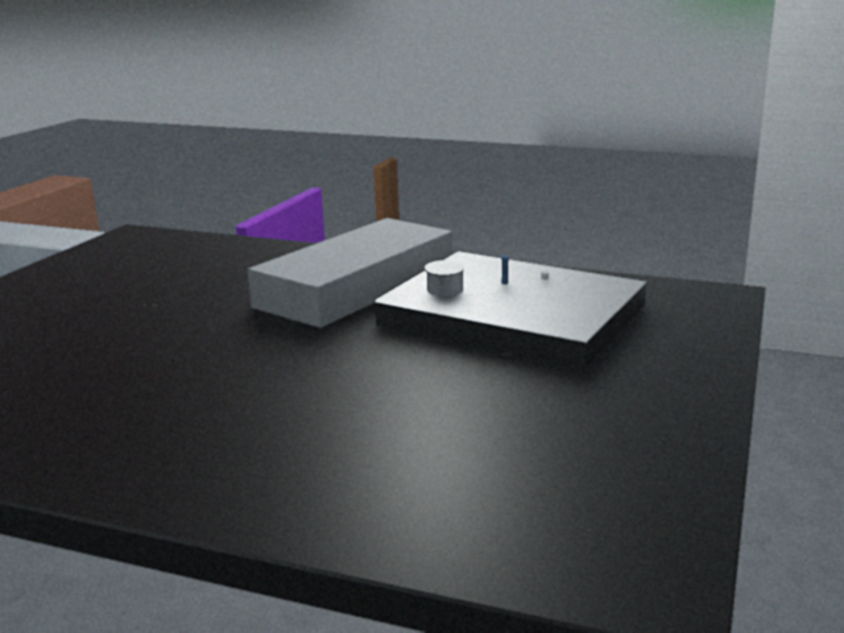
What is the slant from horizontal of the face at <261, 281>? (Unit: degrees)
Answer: 90°
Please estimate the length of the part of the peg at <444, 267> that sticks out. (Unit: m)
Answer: 0.024 m
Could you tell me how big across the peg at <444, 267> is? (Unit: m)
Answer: 0.038 m
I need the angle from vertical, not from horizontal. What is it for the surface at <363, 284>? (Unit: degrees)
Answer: 0°
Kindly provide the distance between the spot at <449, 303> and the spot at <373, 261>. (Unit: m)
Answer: 0.112 m
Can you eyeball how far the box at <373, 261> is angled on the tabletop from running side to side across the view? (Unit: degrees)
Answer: 52°
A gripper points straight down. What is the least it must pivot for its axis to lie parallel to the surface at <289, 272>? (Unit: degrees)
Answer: 89°
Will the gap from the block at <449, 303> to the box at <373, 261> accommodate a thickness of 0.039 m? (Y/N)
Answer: N
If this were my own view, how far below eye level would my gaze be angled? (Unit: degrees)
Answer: 22°
